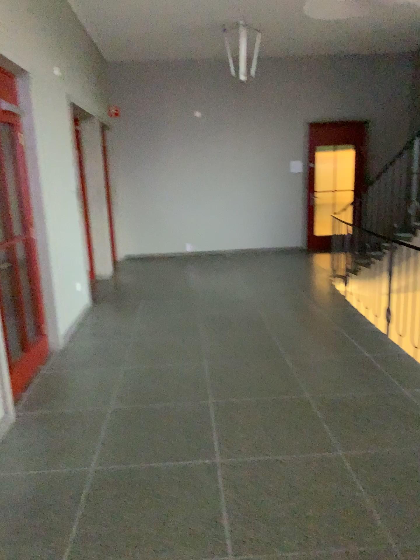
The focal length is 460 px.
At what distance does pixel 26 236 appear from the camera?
367 centimetres

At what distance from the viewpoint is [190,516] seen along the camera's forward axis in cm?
216

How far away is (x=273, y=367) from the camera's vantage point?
148 inches

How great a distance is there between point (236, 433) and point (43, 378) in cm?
170

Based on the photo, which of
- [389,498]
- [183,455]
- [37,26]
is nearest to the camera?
[389,498]

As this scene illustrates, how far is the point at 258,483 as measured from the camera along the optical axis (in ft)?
7.76

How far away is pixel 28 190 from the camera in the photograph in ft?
12.3

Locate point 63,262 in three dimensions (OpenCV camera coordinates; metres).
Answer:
(-1.46, -0.11, 4.64)

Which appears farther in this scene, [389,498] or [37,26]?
[37,26]

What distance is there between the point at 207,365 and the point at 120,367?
73 cm

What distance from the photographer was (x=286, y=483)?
7.74 ft

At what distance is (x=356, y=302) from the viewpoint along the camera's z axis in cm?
494

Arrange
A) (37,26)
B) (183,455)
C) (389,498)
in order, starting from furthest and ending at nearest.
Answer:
(37,26)
(183,455)
(389,498)

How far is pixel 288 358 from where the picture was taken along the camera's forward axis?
393cm

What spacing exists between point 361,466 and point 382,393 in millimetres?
907

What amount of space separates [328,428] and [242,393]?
2.27 feet

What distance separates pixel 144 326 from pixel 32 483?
2542 mm

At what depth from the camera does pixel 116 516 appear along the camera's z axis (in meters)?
2.17

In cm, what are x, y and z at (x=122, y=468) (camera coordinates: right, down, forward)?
(-47, 106, 252)

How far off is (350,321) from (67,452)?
124 inches

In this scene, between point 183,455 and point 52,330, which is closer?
point 183,455

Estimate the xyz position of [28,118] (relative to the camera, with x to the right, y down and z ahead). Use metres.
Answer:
(-1.46, -1.25, 3.74)
